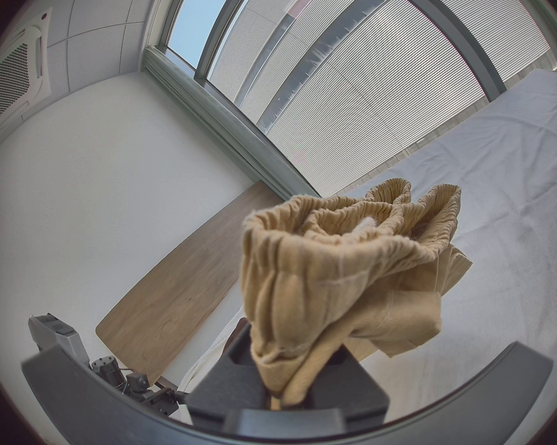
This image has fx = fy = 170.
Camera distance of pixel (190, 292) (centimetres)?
Depth: 80.2 cm.

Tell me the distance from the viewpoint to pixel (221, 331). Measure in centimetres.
Estimated at 74.3 cm.

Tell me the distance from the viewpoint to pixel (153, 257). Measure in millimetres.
809 mm.

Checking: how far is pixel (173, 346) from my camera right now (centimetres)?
The depth is 63.6 cm.

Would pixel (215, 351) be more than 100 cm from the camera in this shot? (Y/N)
N.

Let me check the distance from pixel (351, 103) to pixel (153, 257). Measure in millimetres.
1450 mm

